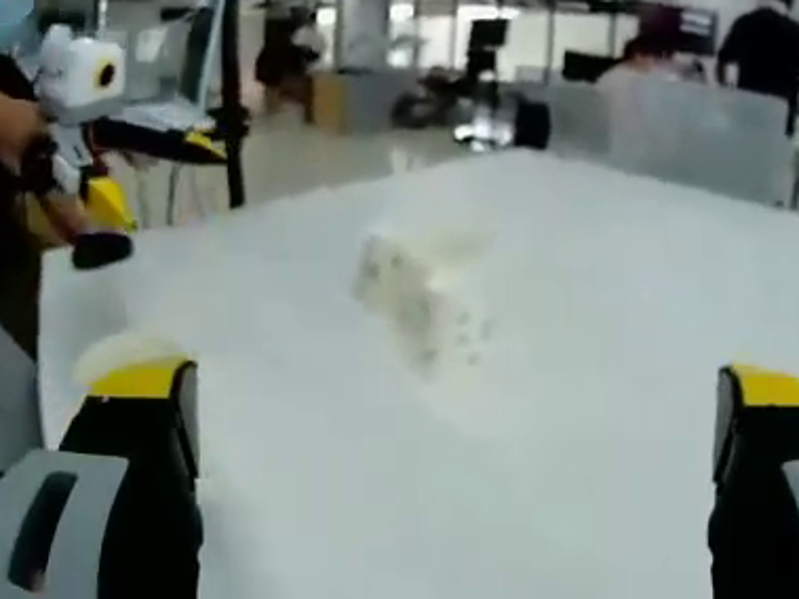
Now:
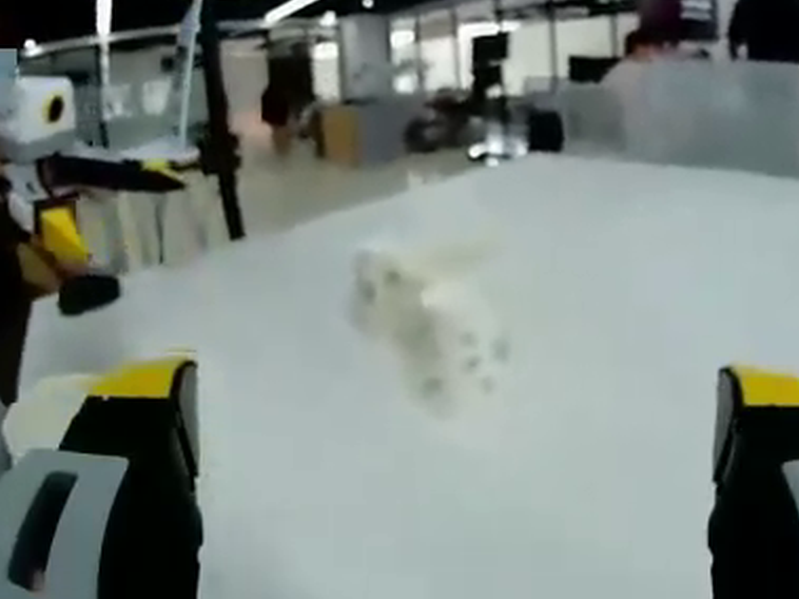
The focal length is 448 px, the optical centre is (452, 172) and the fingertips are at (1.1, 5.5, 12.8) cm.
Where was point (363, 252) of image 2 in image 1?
[371, 236]
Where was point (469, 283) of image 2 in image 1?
[467, 272]
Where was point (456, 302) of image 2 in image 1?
[454, 290]
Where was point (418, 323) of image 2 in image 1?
[422, 305]
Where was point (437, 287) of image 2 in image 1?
[437, 274]
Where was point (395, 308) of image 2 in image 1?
[396, 290]
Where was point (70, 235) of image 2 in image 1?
[117, 204]
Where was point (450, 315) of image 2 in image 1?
[449, 301]
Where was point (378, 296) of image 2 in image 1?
[381, 277]
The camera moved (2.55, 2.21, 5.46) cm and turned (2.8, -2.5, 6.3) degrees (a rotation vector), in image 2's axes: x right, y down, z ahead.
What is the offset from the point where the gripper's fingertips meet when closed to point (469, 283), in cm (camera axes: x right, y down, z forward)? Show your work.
Match in image 1: (467, 272)
Lens distortion: small
Corrected for the turn = (467, 272) rotated by (-2.8, 2.5, -6.3) degrees = (499, 292)
Disparity in x = 499 − 469 = 30 px
Pixels from centre = 499 − 452 = 47 px
Depth = (focal length × move right − pixels from centre × move ahead) ÷ disparity = (448 × 2.55 − 47 × 5.46) ÷ 30 = (1142.4 − 256.62) ÷ 30 = 885.78 ÷ 30 = 29.5 cm
Right of the camera ≈ 1.1 cm
Down from the camera ≈ 7.5 cm
From the fingertips = (right, down, depth) − fingertips = (1.1, 7.5, 29.5) − (1.1, 5.5, 12.8) = (0.0, 2.0, 16.7) cm
Between the fingers? no
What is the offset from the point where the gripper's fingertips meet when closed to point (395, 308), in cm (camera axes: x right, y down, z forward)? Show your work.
Match in image 1: (396, 290)
Lens distortion: small
Corrected for the turn = (396, 290) rotated by (-2.8, 2.5, -6.3) degrees = (430, 318)
Disparity in x = 430 − 395 = 35 px
Pixels from centre = 430 − 452 = -22 px
Depth = (focal length × move right − pixels from centre × move ahead) ÷ disparity = (448 × 2.55 − (-22) × 5.46) ÷ 35 = (1142.4 − (-120.12)) ÷ 35 = 1262.52 ÷ 35 = 36.1 cm
Right of the camera ≈ -4.8 cm
Down from the camera ≈ 11.4 cm
From the fingertips = (right, down, depth) − fingertips = (-4.8, 11.4, 36.1) − (1.1, 5.5, 12.8) = (-5.9, 5.9, 23.3) cm
Between the fingers? no
